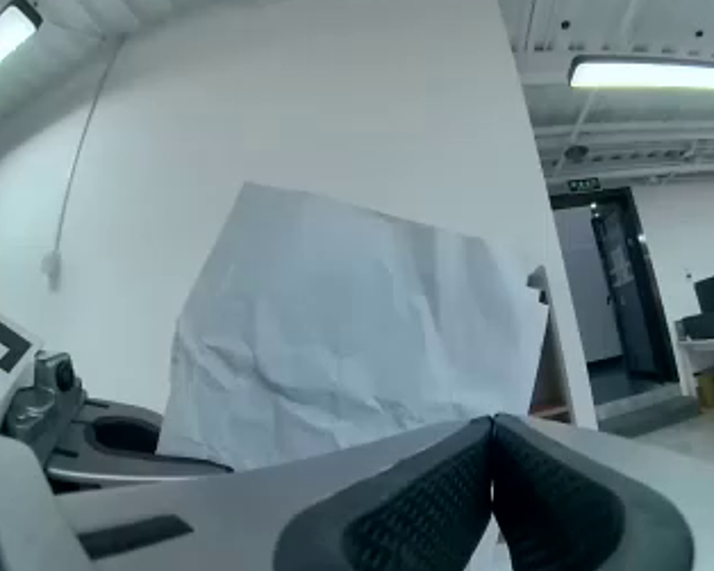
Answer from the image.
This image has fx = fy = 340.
Camera distance of the sheet at <360, 333>? Report lengths in millimetres. Leave out the unit. Write "null" for anything that's not in the picture.
Answer:
222
